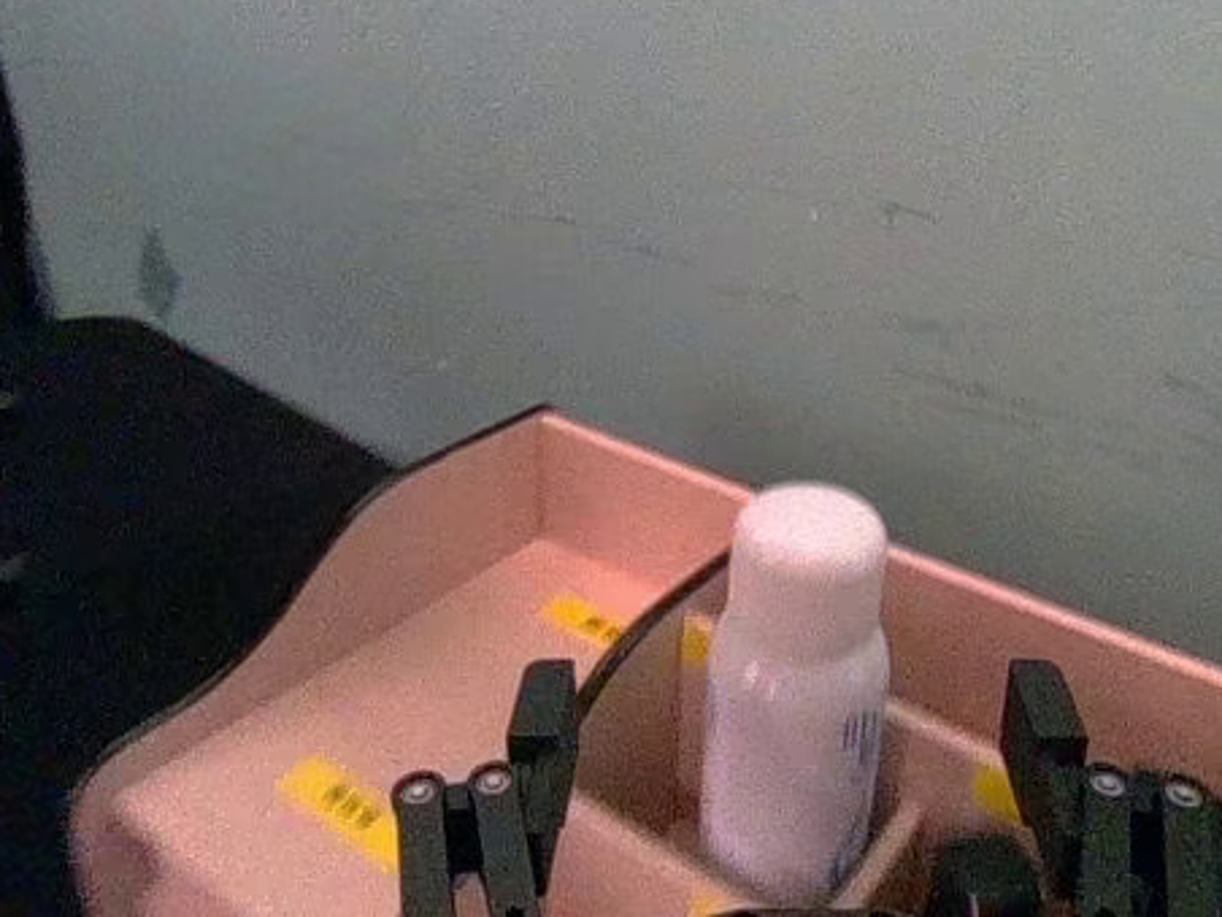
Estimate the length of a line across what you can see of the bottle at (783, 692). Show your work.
Physical size ≈ 4.1 cm
Opposite edges: (709, 687), (885, 699)
Apparent size = √((885 − 709)² + (699 − 687)²) = 176 px
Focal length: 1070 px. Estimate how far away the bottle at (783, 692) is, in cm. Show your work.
Depth = focal length × physical size ÷ apparent size = 1070 × 4.1 ÷ 176 = 24.9 cm
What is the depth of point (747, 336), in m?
0.444
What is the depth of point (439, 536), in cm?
37.7
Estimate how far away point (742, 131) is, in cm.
41.4
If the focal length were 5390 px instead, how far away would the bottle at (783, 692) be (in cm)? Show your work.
Depth = focal length × physical size ÷ apparent size = 5390 × 4.1 ÷ 176 = 125.6 cm
